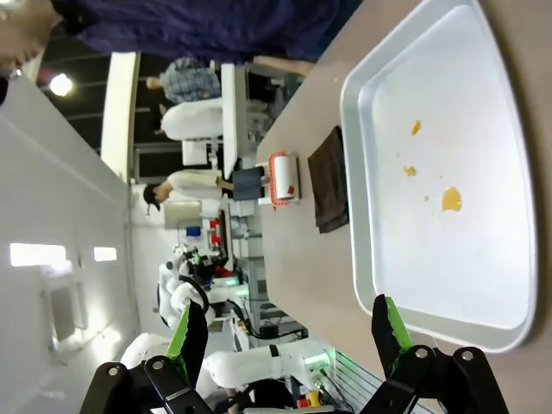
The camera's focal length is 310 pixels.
Question: Where along the depth axis is the silver tray at pixel (466,112), counting from the camera? Use centimetres. Tell me briefly.
Answer: Estimated at 26.7 cm.

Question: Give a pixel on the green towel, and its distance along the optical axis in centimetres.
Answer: I don't see a green towel.

Question: i need the depth for the spot at pixel (209,141)
Use centimetres. Tell me briefly.
Answer: About 517.2 cm.

